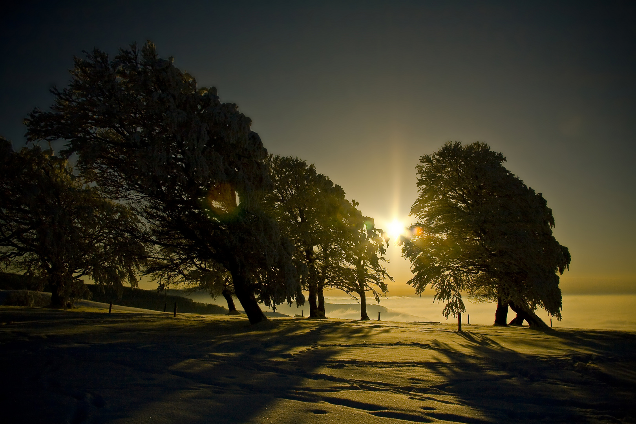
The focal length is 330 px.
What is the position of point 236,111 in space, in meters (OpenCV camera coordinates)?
(-3.41, -4.20, 13.75)

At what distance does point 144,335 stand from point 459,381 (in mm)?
8986

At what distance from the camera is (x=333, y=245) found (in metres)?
23.4

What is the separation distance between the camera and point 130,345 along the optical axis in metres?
8.17

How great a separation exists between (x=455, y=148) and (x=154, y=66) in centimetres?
1671

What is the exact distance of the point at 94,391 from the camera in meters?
4.29

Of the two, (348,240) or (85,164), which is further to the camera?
(348,240)

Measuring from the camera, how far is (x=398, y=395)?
15.3ft

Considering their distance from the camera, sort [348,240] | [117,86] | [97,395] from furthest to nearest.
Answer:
[348,240]
[117,86]
[97,395]

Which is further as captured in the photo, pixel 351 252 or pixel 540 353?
pixel 351 252

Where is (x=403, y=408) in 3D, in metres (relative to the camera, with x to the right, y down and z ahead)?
(1.06, 2.45, 4.10)

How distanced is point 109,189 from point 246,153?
19.0ft

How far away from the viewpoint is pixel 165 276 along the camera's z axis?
50.6 feet

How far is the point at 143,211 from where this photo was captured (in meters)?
13.9

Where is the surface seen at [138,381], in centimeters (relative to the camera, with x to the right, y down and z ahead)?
(-267, 252, 491)

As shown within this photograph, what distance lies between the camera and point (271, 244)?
13.5 meters

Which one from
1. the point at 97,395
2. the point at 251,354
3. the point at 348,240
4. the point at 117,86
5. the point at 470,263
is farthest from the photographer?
the point at 348,240

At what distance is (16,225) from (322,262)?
17.9 m

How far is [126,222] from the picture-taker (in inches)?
577

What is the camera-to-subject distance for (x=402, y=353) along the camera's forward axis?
320 inches

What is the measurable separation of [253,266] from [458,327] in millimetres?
9695

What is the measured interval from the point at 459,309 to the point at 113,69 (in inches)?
798

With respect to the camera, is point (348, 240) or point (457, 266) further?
point (348, 240)
